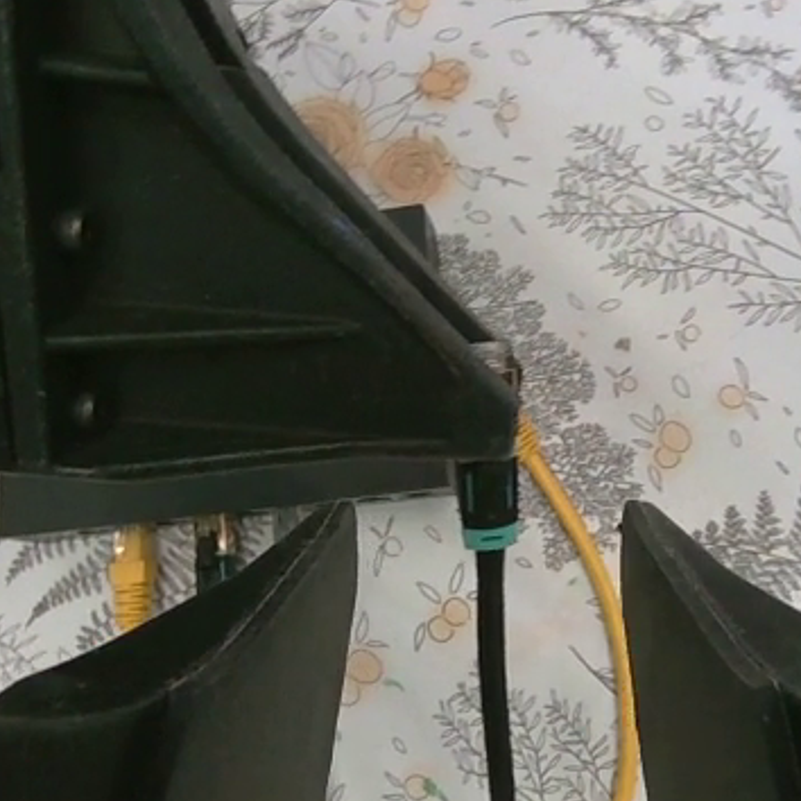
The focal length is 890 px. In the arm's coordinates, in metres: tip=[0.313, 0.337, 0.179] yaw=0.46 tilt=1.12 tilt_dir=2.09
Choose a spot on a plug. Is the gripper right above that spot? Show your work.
Plug: at (487, 496)
Where the gripper would land: (508, 543)
Offset right in the picture: about -0.003 m
Offset up in the picture: about 0.008 m
Picture right, in the arm's axes = (cos(yaw), sin(yaw)) = (cos(0.46), sin(0.46)) = (0.896, 0.444)
Picture up, in the arm's axes = (-sin(yaw), cos(yaw)) = (-0.444, 0.896)
Move = offset right * picture right + offset up * picture up = -0.003 * (0.896, 0.444) + 0.008 * (-0.444, 0.896) = (-0.006, 0.006) m
Goal = tip + move = (0.313, 0.337) + (-0.006, 0.006) = (0.307, 0.343) m
Length of the move = sqrt((-0.006)^2 + 0.006^2) = 0.008 m
Lined up (within 0.02 m)? 0.008 < 0.02, so yes
